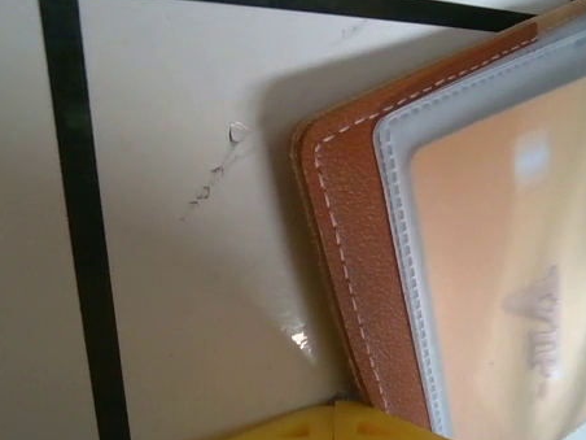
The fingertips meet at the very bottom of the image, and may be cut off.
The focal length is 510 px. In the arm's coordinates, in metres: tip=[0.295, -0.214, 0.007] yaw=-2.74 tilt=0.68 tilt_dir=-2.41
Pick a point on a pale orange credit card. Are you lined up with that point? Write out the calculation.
Pale orange credit card: pixel (519, 192)
Going straight down, the gripper lands at: (333, 424)
Error right in the picture ≈ 0.034 m
Error up in the picture ≈ 0.041 m
Picture right, in the arm's axes = (cos(yaw), sin(yaw)) = (cos(-2.74), sin(-2.74)) = (-0.920, -0.391)
Picture up, in the arm's axes = (-sin(yaw), cos(yaw)) = (0.391, -0.920)
Move = error right * picture right + error up * picture up = 0.034 * (-0.920, -0.391) + 0.041 * (0.391, -0.920) = (-0.015, -0.051) m
Target = tip + move = (0.295, -0.214) + (-0.015, -0.051) = (0.280, -0.265) m
Distance to move = sqrt((-0.015)^2 + (-0.051)^2) = 0.053 m
Lined up (within 0.02 m)? 0.053 >= 0.02, so no
